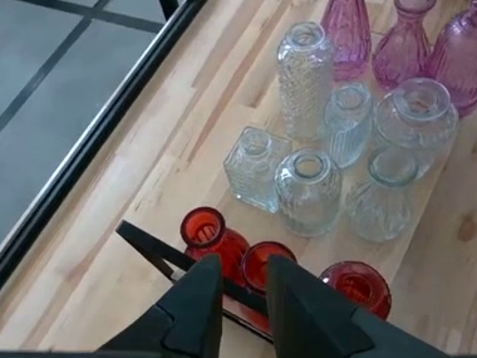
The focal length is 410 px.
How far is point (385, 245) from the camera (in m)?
0.400
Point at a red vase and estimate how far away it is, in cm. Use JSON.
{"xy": [353, 278], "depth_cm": 26.7}
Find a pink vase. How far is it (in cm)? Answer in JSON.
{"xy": [403, 48], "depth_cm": 42.7}
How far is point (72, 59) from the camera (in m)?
2.057
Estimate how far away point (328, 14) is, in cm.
44.8
